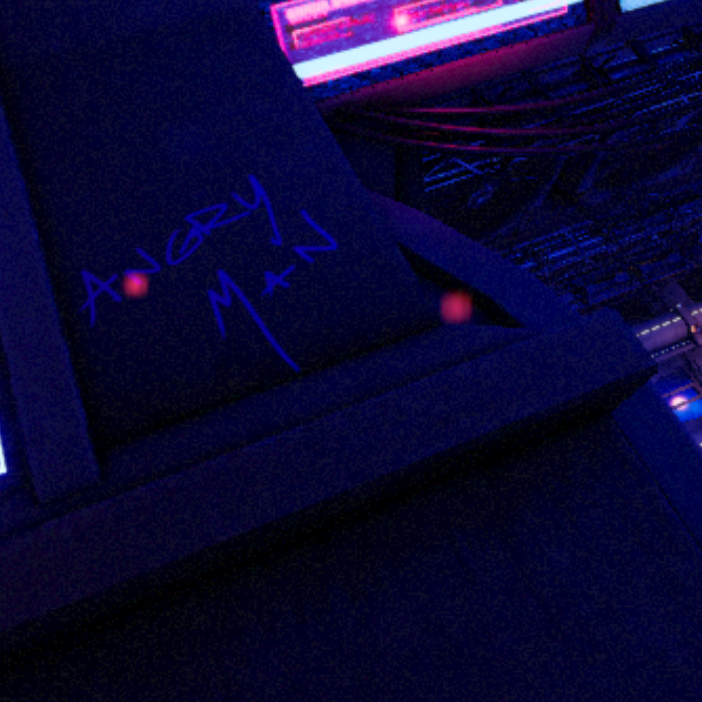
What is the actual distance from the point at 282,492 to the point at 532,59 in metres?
7.77

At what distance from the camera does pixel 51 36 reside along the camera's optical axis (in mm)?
5800

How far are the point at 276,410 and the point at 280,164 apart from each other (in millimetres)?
2278

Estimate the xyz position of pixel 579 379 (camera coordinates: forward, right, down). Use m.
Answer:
(4.11, 1.29, 0.14)

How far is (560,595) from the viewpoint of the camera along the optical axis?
152 inches

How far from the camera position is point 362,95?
27.0ft

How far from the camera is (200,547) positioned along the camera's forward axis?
3.47m

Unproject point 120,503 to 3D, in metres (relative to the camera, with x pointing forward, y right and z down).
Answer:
(3.51, -1.23, 0.79)

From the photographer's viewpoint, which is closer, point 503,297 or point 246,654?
point 246,654

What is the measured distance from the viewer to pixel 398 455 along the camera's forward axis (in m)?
3.79

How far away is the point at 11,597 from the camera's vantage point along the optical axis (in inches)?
128

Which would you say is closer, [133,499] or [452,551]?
[133,499]

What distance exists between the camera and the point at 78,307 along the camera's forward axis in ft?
15.6

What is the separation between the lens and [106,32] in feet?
19.5

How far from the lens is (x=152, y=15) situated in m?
6.06

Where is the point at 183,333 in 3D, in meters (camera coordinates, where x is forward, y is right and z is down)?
(4.74, -1.22, -0.14)

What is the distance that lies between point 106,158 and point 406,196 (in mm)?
6878

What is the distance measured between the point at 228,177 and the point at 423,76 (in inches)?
164

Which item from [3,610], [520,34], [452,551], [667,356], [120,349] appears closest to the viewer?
[3,610]

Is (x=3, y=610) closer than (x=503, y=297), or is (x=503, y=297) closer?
(x=3, y=610)

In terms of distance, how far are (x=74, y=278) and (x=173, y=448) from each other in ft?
5.46

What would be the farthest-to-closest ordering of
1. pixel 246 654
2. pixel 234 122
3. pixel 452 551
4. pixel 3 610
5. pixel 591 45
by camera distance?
pixel 591 45, pixel 234 122, pixel 452 551, pixel 246 654, pixel 3 610

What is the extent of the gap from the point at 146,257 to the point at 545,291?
4669 mm
